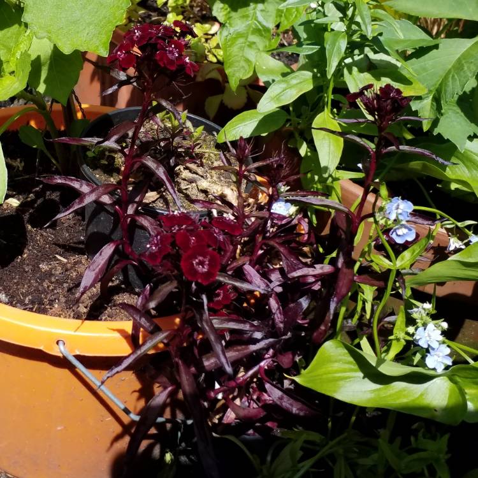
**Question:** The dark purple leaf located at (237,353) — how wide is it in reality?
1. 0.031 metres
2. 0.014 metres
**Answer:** 2

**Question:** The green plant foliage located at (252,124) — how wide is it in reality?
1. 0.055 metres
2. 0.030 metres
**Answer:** 2

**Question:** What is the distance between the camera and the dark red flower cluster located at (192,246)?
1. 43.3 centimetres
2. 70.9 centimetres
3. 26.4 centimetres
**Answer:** 2

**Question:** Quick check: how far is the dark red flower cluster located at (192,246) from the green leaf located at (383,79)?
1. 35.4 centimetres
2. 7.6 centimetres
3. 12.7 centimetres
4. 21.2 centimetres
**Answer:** 1

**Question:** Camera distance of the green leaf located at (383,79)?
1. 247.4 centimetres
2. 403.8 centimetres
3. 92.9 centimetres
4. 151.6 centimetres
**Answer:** 3

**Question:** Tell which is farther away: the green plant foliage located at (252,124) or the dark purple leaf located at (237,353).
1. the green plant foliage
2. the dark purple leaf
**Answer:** 1

